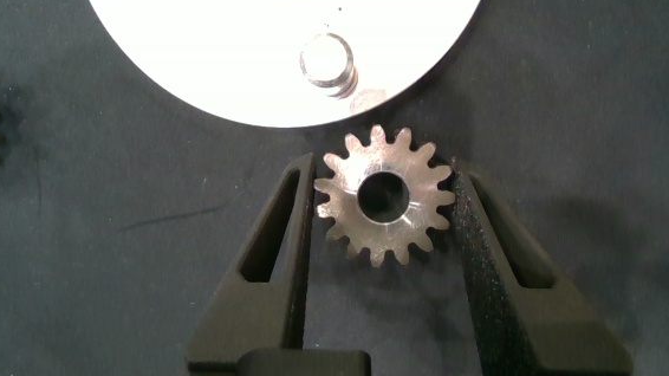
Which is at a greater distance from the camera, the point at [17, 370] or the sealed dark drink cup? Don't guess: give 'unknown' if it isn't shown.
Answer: unknown
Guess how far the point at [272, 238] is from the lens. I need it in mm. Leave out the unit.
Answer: 96
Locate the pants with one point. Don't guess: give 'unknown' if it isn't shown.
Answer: unknown
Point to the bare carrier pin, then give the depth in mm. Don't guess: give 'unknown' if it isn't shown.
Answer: [326, 60], 94 mm
